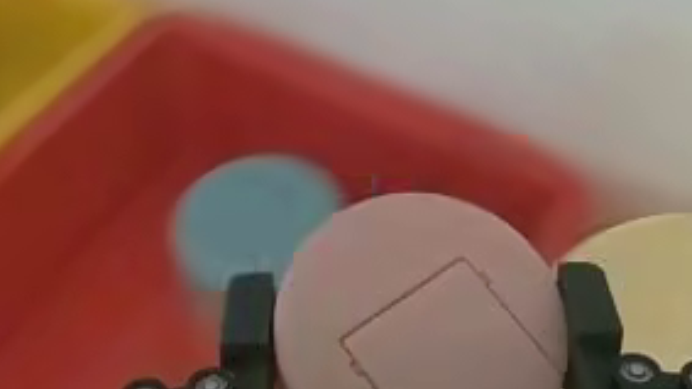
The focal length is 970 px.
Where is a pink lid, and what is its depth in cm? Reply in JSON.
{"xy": [416, 321], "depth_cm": 15.8}
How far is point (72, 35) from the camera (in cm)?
38.7
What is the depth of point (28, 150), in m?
0.312
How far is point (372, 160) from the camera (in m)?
0.348
